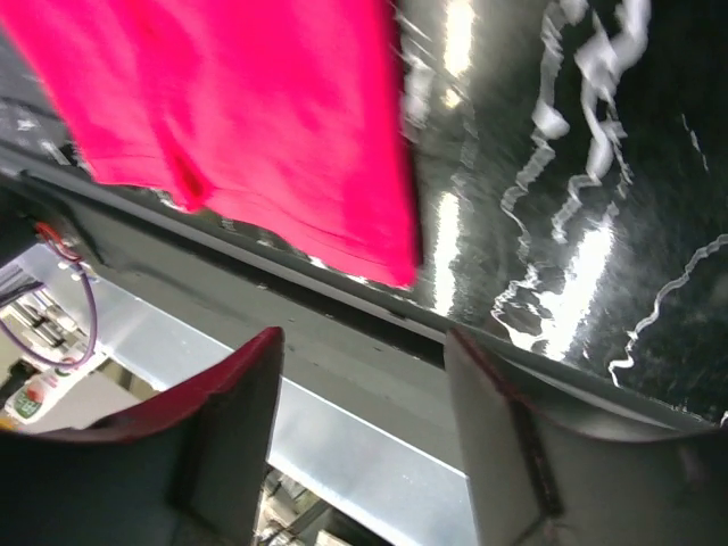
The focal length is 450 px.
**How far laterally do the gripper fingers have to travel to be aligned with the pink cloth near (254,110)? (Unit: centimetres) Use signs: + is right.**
-3.9

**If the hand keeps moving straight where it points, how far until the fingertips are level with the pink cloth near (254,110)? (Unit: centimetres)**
6.6

